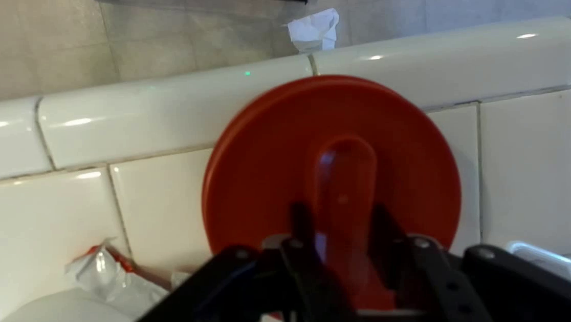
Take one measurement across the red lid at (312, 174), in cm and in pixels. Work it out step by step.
Physical size ≈ 11.6 cm
Edges: (219, 139), (455, 229)
Size in pixels = √((455 - 219)² + (229 - 139)²) = 253 px
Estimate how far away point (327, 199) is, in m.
0.158
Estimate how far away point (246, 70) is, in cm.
21.5
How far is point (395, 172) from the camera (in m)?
0.166
